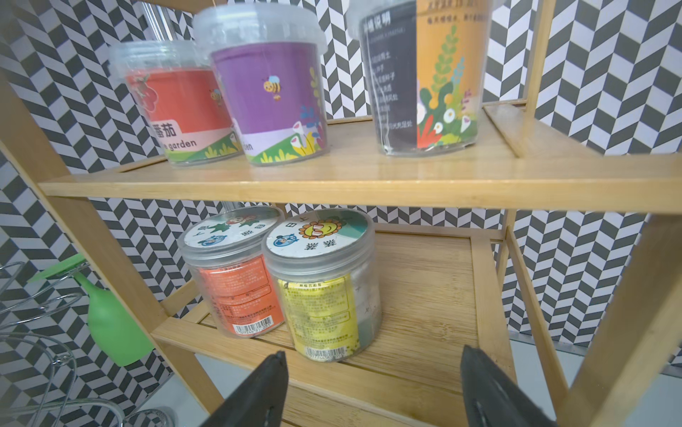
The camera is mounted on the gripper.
1. Roughly how much farther back than the red tub located at (x=173, y=110) is the carrot seed jar located at (x=236, y=280), in m? Round it. Tell me briefly.
The gap is 0.03 meters.
2. Roughly how much farther back than the purple tub located at (x=269, y=100) is the sunflower seed container located at (x=320, y=292), in m? Round it. Tell me briefly.
The gap is 0.04 meters.
3. Roughly how much farther back than the dark tub located at (x=425, y=74) is the spot at pixel (x=350, y=396), in m? Round it. Tell me briefly.
The gap is 0.07 meters.
4. Roughly how much farther back than the spot at pixel (x=374, y=191) is the spot at pixel (x=113, y=349), in m? Round it. Tell me briefly.
The gap is 0.28 meters.
5. Given 0.3 meters, is the spot at pixel (x=176, y=127) nearer the camera than that? Return a boolean.
True
